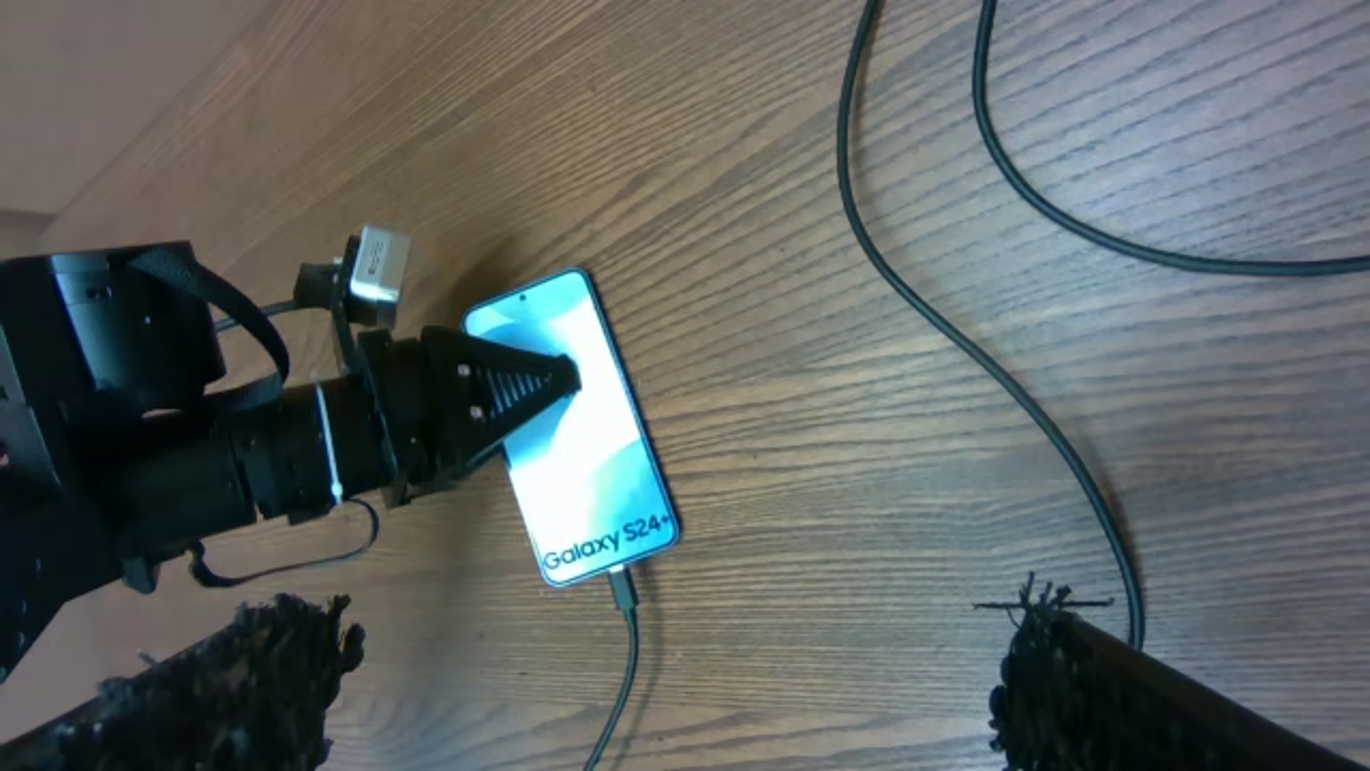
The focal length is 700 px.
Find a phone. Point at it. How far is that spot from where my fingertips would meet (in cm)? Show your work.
Where the fingertips would meet: at (677, 637), depth ≈ 9.5 cm
Phone: at (587, 478), depth ≈ 37.9 cm
Forward = object depth - fingertip depth = 37.9 - 9.5 = 28.4 cm
Right of the fingertips ≈ -4.9 cm
Down from the fingertips ≈ 1.7 cm
Straight-line distance = sqrt(forward^2 + right^2 + down^2) = sqrt(28.4^2 + (-4.9)^2 + 1.7^2) = 28.9 cm
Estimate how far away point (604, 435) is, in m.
0.375
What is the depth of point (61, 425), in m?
0.248
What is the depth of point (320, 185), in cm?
51.8
